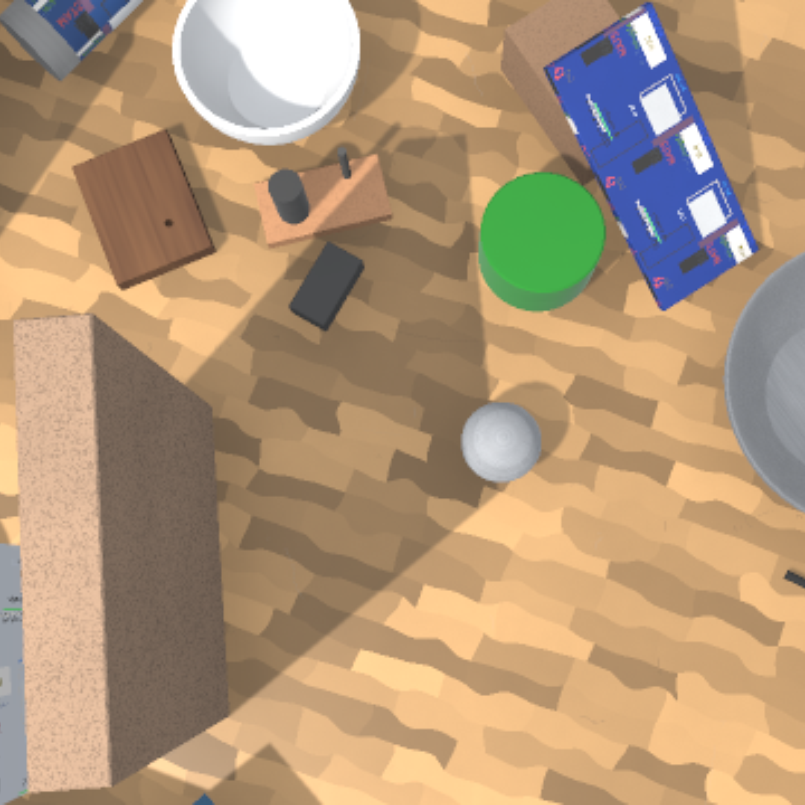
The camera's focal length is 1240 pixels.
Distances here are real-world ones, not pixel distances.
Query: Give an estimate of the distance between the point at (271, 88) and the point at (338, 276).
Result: Approx. 112 mm
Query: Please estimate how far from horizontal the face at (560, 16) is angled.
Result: Approx. 0 degrees
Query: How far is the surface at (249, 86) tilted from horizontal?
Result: Approx. 0 degrees
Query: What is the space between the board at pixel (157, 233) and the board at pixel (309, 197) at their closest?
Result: Approx. 28 mm
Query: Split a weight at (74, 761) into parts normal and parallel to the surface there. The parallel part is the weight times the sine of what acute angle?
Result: Approx. 0 degrees
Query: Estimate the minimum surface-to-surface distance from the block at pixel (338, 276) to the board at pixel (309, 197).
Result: Approx. 8 mm
